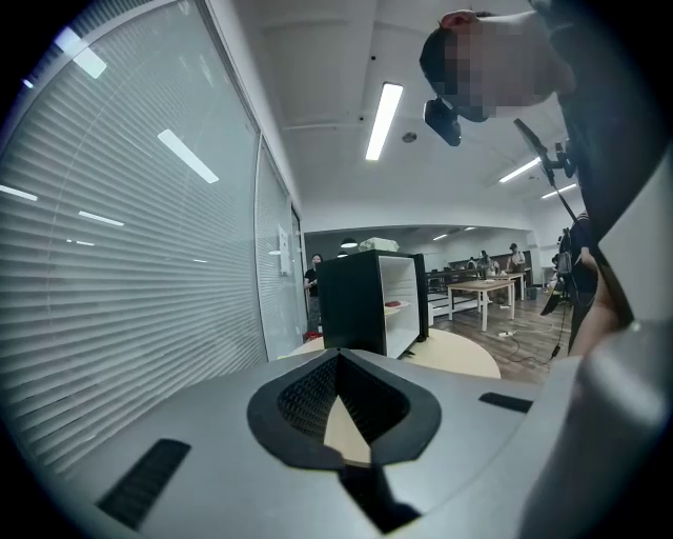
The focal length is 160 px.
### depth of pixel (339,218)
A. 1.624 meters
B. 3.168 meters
B

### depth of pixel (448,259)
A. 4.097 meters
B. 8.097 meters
A

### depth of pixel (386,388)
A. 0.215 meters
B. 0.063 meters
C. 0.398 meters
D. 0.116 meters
B

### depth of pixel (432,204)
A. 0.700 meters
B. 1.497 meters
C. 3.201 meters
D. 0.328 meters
C

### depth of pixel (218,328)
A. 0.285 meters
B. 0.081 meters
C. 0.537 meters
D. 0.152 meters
C

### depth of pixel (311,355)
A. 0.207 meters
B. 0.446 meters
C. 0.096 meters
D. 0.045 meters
C

